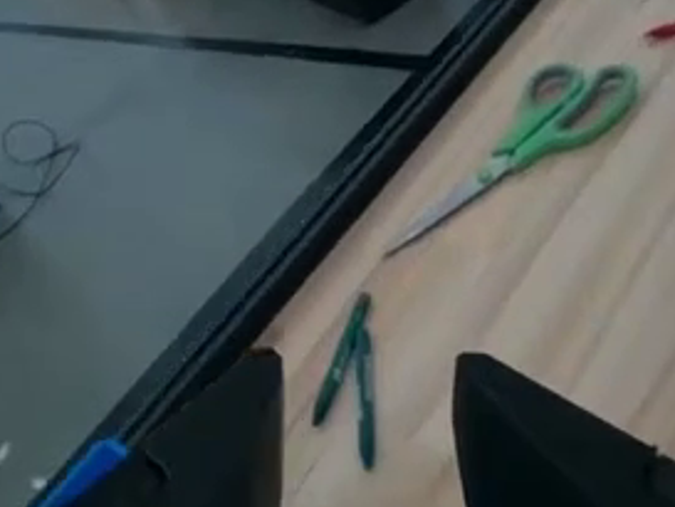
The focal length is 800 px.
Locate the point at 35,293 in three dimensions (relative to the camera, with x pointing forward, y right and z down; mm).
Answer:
(2210, -847, 111)

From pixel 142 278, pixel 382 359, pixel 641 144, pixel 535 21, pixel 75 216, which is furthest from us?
pixel 75 216

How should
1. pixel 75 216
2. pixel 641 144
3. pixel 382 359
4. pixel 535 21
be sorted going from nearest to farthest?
1. pixel 382 359
2. pixel 641 144
3. pixel 535 21
4. pixel 75 216

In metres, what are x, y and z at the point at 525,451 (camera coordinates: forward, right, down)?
(0.081, 0.019, 0.020)

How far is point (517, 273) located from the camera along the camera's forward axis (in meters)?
0.45

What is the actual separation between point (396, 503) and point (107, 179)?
2266 millimetres

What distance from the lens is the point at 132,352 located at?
1867mm

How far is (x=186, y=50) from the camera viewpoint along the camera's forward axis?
114.42 inches

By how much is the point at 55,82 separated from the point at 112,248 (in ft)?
4.20

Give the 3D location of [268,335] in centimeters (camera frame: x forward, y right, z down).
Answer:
(48.9, -4.3, 5.0)

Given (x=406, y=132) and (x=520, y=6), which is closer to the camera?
(x=406, y=132)

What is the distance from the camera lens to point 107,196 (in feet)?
7.92

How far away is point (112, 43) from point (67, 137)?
24.55 inches

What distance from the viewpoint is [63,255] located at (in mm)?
2286

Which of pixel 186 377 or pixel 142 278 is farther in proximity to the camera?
pixel 142 278

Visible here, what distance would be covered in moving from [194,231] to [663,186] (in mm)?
1754

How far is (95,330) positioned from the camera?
1985 millimetres

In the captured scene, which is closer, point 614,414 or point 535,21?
point 614,414

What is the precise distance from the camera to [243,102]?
248.1 centimetres

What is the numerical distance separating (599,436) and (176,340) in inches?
71.21

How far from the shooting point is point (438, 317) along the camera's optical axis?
445 mm

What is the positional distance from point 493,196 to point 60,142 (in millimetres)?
2557

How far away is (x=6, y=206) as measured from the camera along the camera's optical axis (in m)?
2.62
